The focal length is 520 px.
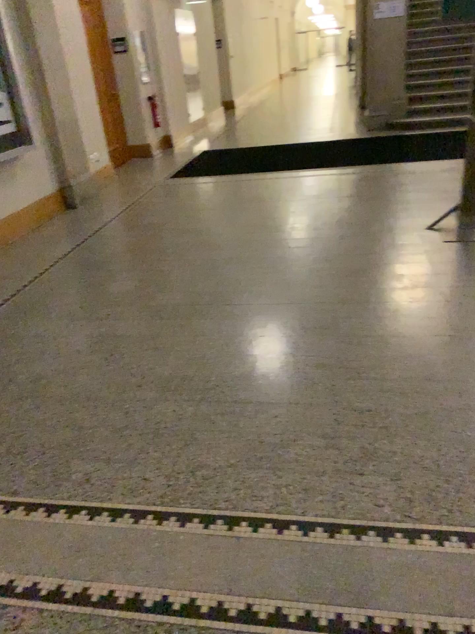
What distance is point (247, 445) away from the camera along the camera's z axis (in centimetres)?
205

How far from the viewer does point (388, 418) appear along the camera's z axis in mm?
2111

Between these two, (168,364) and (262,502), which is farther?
(168,364)

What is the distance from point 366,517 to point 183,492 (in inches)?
24.8

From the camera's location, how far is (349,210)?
4723mm

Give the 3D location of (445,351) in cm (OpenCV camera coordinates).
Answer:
(101, 20, 252)

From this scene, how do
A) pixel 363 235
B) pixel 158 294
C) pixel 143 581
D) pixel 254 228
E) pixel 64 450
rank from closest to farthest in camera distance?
pixel 143 581, pixel 64 450, pixel 158 294, pixel 363 235, pixel 254 228

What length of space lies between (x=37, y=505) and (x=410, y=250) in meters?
2.95

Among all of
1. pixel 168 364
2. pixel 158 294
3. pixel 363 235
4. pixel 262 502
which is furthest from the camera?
pixel 363 235

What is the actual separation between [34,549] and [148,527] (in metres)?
0.36

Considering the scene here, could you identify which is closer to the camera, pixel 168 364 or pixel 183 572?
pixel 183 572

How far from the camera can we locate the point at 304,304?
10.2 ft

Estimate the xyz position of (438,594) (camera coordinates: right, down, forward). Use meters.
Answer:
(0.55, 0.78, 1.43)

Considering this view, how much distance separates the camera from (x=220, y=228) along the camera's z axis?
4641 mm

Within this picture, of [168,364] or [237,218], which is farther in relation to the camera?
[237,218]

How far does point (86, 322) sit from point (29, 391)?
2.36 feet

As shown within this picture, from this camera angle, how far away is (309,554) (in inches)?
62.2

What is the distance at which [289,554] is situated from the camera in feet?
5.20

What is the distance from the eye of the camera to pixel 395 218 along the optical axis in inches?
174

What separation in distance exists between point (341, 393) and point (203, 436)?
2.08ft

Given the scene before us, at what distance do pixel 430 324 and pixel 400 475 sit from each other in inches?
45.7

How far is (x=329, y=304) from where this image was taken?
3082 mm

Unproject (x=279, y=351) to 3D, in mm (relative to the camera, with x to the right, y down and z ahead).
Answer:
(219, 211, 2656)
